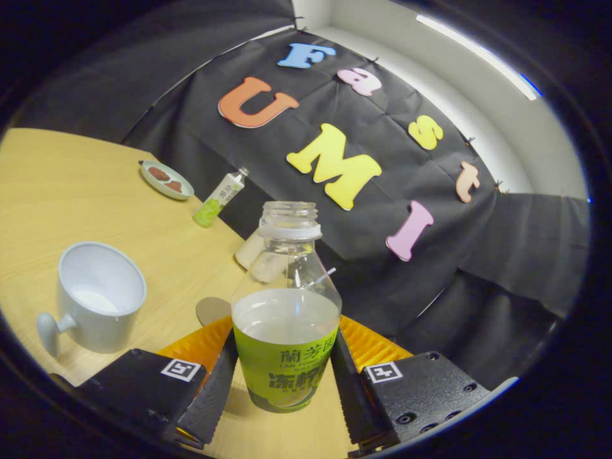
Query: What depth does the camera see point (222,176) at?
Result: 69.5 cm
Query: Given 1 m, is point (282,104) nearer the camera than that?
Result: yep
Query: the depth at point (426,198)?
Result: 84.7 cm
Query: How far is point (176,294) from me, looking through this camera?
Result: 24.8 cm
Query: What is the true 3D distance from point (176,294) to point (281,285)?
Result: 25.0 cm
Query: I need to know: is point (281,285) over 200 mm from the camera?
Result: nope
